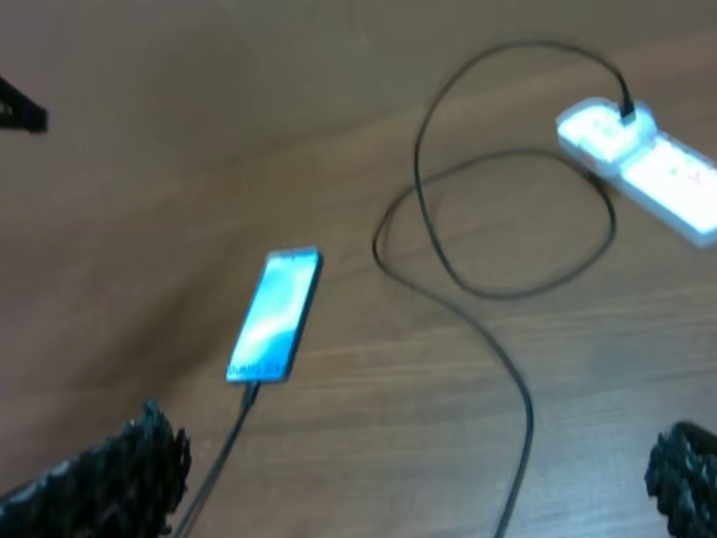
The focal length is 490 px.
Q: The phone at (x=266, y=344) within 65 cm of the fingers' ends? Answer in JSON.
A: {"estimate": true}
